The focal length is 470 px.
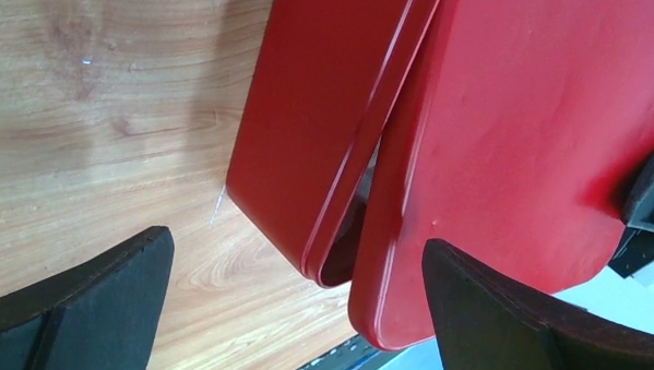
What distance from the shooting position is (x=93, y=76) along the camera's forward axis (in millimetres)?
136

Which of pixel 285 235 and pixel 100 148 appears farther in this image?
pixel 285 235

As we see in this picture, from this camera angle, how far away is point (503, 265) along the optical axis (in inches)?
8.12

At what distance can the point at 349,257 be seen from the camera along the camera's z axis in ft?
0.570

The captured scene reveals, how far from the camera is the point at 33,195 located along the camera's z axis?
0.473 feet

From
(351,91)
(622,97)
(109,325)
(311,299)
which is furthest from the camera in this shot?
(311,299)

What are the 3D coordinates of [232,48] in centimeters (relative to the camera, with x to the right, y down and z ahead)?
(-3.4, -4.8, 16.4)

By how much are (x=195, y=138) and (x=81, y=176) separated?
0.142 ft

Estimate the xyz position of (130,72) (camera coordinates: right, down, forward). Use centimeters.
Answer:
(-6.1, -3.5, 14.3)

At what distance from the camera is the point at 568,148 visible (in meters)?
0.202

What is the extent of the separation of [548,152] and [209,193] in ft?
0.460

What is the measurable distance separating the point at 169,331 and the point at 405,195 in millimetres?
159

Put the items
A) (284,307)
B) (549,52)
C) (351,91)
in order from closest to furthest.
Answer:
(351,91)
(549,52)
(284,307)

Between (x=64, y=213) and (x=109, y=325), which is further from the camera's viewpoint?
(x=64, y=213)

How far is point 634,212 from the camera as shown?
24.4 centimetres

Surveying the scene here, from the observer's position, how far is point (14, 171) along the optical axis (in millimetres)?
135

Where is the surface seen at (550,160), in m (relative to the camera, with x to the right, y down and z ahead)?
(0.091, -0.010, 0.197)

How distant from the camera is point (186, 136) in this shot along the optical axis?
0.174 meters

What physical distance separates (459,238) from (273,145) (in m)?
0.076

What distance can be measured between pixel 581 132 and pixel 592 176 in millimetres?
34

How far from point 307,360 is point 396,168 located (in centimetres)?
31.0

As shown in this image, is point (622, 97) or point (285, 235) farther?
point (622, 97)

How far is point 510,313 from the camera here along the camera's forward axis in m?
0.089
